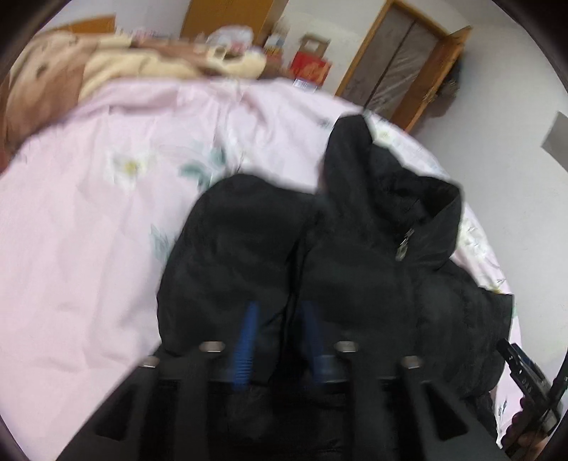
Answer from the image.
In camera coordinates, the black jacket at (319, 269) has a depth of 167 millimeters.
Of the spot at (385, 320) and the spot at (437, 184), nearest the camera position is the spot at (385, 320).
Measured in 3D, the distance from the spot at (302, 76) to the black jacket at (319, 269) is 2468 millimeters.
Out of the spot at (181, 383) and the spot at (302, 76), the one further from the camera is the spot at (302, 76).
The distance between the lens and the spot at (383, 302) is 171 millimeters.
The spot at (156, 83) is at a depth of 329 millimeters.
